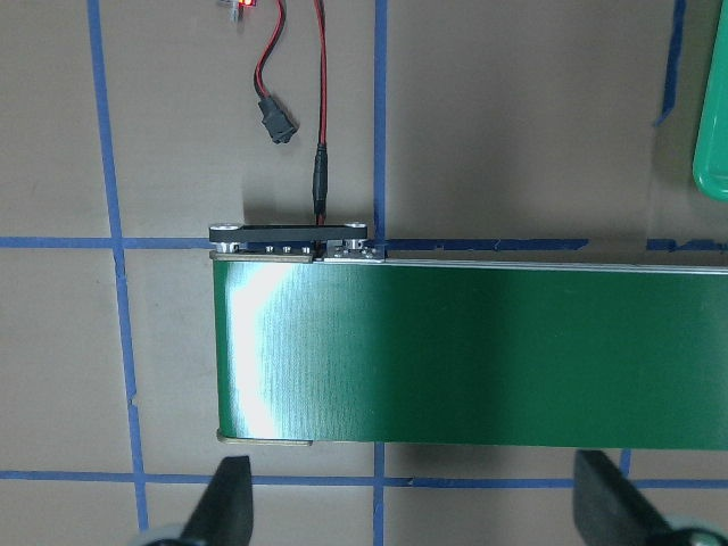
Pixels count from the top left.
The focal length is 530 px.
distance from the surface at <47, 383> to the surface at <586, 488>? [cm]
Close to 53.0 centimetres.
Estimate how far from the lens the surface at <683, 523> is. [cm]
52.7 centimetres.
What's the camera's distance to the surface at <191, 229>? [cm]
47.7 centimetres or so.
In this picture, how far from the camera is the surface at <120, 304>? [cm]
Somewhere near 49.4 centimetres.
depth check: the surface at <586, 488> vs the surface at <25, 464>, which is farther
The surface at <25, 464> is deeper.
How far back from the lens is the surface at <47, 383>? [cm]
51.3 centimetres.
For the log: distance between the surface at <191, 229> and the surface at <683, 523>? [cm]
About 56.1 centimetres.
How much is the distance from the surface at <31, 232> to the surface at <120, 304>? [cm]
~10.1 centimetres
